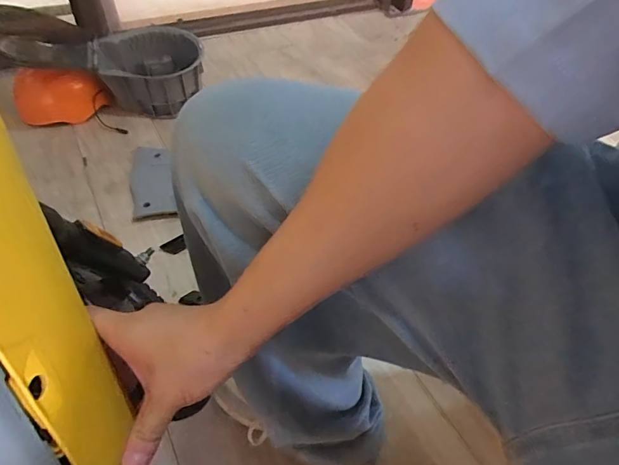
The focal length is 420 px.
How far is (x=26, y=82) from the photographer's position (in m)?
0.96

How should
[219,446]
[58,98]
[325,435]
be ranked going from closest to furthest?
[325,435] → [219,446] → [58,98]

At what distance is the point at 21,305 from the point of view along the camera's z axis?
0.902 ft

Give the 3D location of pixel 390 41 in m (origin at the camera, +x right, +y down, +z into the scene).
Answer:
(0.335, -0.789, 1.745)

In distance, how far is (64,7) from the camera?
149.5 cm

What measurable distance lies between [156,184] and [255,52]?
693 mm

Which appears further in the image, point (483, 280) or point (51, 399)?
point (483, 280)

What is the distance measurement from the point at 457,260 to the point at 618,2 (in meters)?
0.16

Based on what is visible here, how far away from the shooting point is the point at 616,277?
24.9 cm

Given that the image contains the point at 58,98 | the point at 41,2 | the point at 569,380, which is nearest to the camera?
the point at 569,380

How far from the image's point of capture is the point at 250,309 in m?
0.27

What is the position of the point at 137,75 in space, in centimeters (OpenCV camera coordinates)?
(-41.7, -37.8, 102.0)

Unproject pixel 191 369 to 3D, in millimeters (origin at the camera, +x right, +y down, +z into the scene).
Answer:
(-78, 90, 279)

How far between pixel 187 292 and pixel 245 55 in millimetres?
911

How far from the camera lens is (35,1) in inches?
57.29

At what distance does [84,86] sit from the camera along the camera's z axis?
1042mm

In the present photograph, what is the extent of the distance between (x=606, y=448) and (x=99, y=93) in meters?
1.19

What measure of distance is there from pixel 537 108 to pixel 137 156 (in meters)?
0.95

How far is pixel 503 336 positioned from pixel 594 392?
5.2cm

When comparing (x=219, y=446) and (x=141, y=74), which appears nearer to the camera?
(x=219, y=446)

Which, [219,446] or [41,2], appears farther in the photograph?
[41,2]

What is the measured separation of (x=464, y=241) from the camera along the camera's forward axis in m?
0.28

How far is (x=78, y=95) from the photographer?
3.447 ft
